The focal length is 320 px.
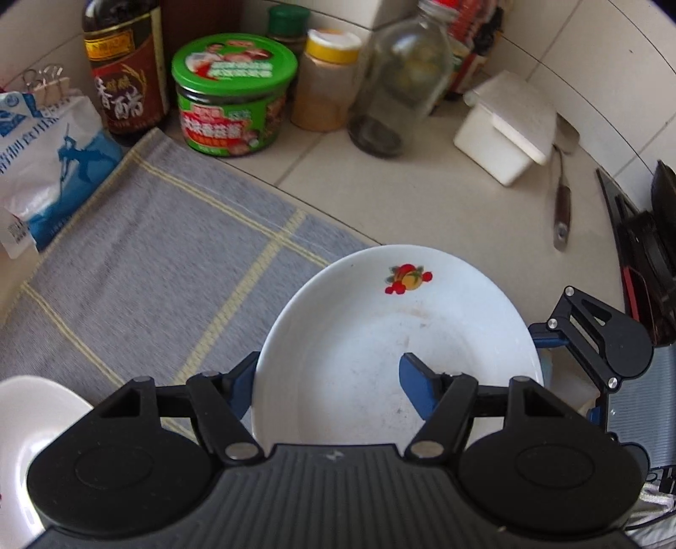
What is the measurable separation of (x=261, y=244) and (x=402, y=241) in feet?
0.365

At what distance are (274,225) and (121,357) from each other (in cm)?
14.4

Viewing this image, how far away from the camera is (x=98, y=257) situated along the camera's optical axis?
0.182 meters

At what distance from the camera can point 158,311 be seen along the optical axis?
0.597 feet

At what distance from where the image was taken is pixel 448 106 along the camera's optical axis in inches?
14.82

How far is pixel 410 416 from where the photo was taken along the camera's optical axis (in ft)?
0.508

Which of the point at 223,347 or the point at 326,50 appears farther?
the point at 326,50

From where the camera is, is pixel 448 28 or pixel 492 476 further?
pixel 448 28

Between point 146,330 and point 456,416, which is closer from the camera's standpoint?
point 456,416

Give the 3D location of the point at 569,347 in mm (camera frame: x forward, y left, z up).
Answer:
(165, -156, -42)

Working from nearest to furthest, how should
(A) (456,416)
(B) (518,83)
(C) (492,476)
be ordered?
(C) (492,476) < (A) (456,416) < (B) (518,83)

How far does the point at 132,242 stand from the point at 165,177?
2.55 inches

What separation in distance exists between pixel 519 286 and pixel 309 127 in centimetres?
25.4

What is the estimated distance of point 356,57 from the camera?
22.0 centimetres

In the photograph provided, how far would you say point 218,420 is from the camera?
7.1 centimetres

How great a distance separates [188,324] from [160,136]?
17.0 cm

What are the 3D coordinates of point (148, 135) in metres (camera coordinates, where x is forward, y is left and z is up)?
(0.211, 0.162, 0.128)

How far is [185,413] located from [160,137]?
241mm

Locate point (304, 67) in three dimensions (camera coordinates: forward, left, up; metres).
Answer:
(0.228, 0.029, 0.191)

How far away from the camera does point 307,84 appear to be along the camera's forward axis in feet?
0.788

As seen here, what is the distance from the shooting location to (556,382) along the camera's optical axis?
0.239 m

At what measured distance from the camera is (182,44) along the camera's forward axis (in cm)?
19.2

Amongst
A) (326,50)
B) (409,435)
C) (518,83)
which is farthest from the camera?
(518,83)
